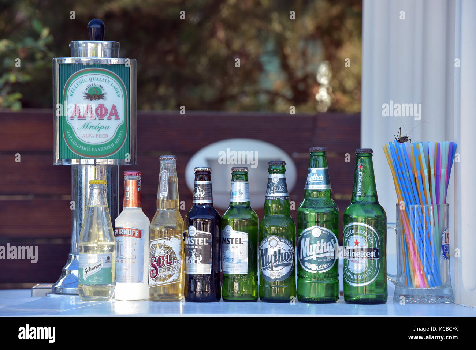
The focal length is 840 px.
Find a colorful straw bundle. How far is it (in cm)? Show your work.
Position in the image: (424, 192)
Opposite edges: (420, 142), (421, 286)
Size in pixels = sqrt((421 - 420)**2 + (286 - 142)**2) = 144 px
Physical size ~ 24.8 cm
Depth = focal length * physical size / size in pixels = 840 * 24.8 / 144 = 144.7 cm
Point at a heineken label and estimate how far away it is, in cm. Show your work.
Position in the image: (361, 253)
Opposite edges: (360, 222), (361, 285)
Size in pixels = sqrt((361 - 360)**2 + (285 - 222)**2) = 63 px
Physical size ~ 10.6 cm
Depth = focal length * physical size / size in pixels = 840 * 10.6 / 63 = 141.3 cm
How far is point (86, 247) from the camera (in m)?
1.472
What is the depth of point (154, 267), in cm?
144.1
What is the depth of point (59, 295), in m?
1.537
